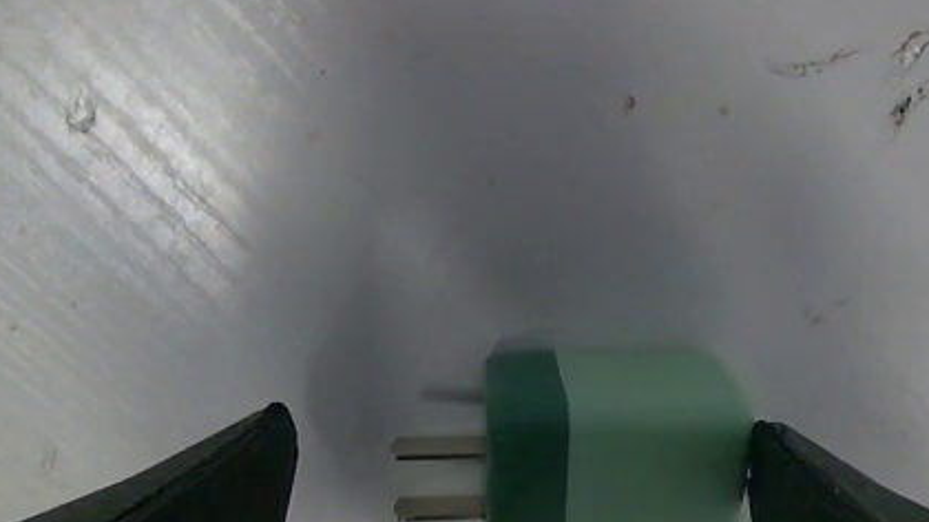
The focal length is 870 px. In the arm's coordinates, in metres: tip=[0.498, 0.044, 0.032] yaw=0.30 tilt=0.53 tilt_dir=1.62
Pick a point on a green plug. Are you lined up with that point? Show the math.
Green plug: at (613, 470)
Spot straight below the gripper: (519, 435)
Error right in the image ~ 0.016 m
Error up in the image ~ -0.003 m
Image right, in the arm's axes = (cos(yaw), sin(yaw)) = (cos(0.30), sin(0.30)) = (0.955, 0.296)
Image up, in the arm's axes = (-sin(yaw), cos(yaw)) = (-0.296, 0.955)
Move = error right * image right + error up * image up = 0.016 * (0.955, 0.296) + (-0.003) * (-0.296, 0.955) = (0.016, 0.002) m
Goal = tip + move = (0.498, 0.044) + (0.016, 0.002) = (0.514, 0.046) m
Distance to move = sqrt(0.016**2 + 0.002**2) = 0.016 m
Lined up (within 0.02 m)? 0.016 < 0.02, so yes
